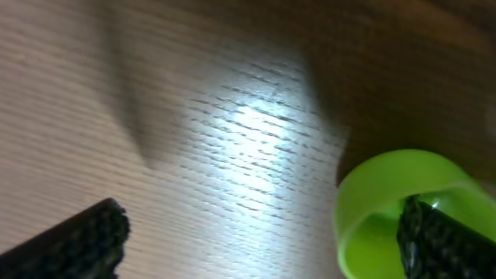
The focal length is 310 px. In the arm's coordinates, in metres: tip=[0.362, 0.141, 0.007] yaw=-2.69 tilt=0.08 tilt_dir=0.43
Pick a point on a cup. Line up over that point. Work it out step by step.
Cup: pixel (357, 208)
Spot straight below the gripper: (265, 185)
Offset right in the picture ≈ 0.027 m
Offset up in the picture ≈ 0.012 m (measured parallel to the ground, though from here the point appears below the landing spot)
Picture right, in the arm's axes = (cos(yaw), sin(yaw)) = (cos(-2.69), sin(-2.69)) = (-0.900, -0.436)
Picture up, in the arm's axes = (-sin(yaw), cos(yaw)) = (0.436, -0.900)
Move = offset right × picture right + offset up × picture up = 0.027 × (-0.900, -0.436) + 0.012 × (0.436, -0.900) = (-0.019, -0.023) m
Goal = tip + move = (0.362, 0.141) + (-0.019, -0.023) = (0.343, 0.118) m
Length of the move = √((-0.019)² + (-0.023)²) = 0.030 m
Lined up before the move (within 0.02 m)? 0.030 ≥ 0.02, so no
